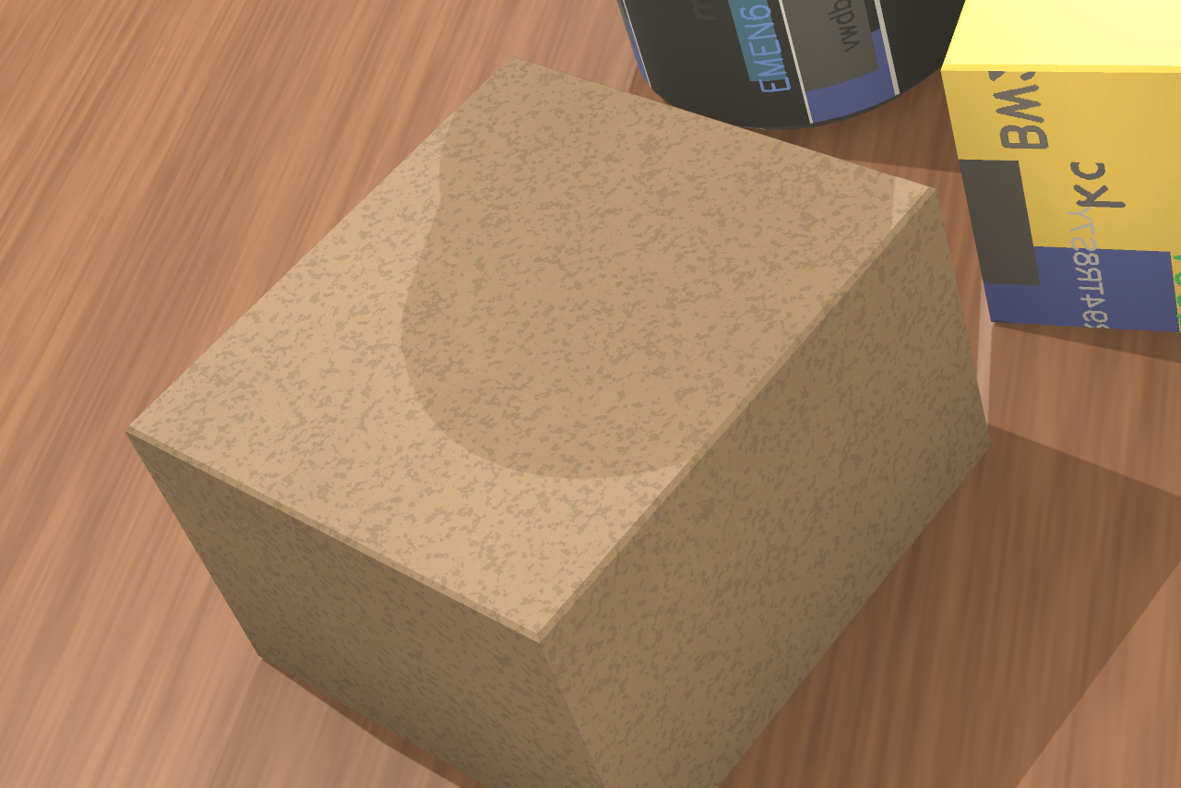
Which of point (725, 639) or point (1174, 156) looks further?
point (1174, 156)

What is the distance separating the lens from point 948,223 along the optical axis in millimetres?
452

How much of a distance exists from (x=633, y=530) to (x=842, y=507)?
0.055 m

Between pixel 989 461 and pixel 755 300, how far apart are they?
71 millimetres

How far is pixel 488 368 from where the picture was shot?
0.364m

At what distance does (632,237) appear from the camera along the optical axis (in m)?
0.377

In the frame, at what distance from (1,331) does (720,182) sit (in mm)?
197

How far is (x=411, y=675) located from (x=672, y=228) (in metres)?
0.083

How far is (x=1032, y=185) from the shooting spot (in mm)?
401

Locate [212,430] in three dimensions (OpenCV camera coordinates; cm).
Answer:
(-6.0, 0.6, 37.1)

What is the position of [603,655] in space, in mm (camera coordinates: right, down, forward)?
(2, 38, 337)

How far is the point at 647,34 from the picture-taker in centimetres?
47.8

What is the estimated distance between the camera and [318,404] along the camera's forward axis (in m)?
0.369

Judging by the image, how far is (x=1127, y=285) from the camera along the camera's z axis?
41.1 centimetres

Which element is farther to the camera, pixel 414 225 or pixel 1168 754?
pixel 414 225

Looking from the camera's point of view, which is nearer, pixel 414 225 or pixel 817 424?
pixel 817 424

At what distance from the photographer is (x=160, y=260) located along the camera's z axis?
1.671 feet

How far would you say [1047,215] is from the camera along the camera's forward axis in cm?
40.5

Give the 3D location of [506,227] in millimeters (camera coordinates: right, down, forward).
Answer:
(-14, -28, 387)

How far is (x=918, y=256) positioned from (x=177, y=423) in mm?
122

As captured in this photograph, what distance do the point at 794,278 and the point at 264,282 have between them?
16.8 cm
